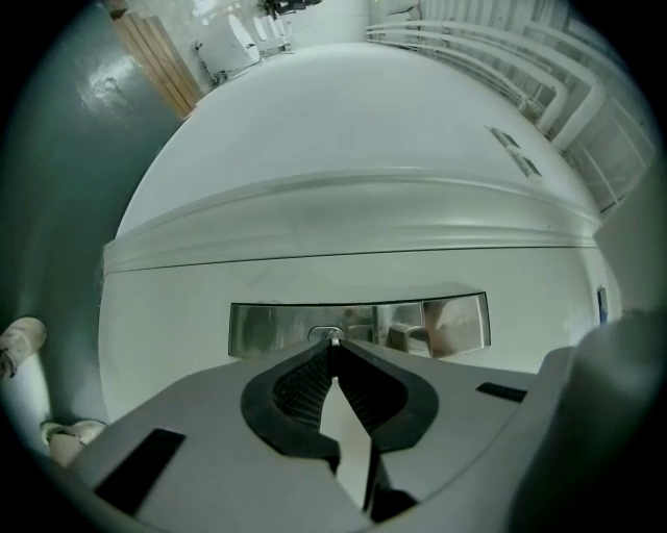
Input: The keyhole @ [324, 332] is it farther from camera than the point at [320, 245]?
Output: No
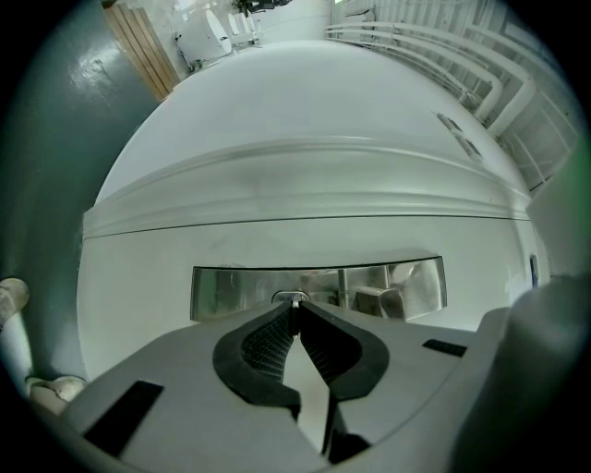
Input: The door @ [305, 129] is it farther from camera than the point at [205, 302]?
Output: Yes
